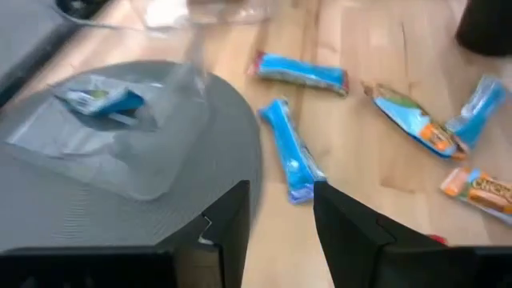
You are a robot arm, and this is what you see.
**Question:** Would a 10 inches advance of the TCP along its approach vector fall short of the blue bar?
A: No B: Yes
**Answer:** A

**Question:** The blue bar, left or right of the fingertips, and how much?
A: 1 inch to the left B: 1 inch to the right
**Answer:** B

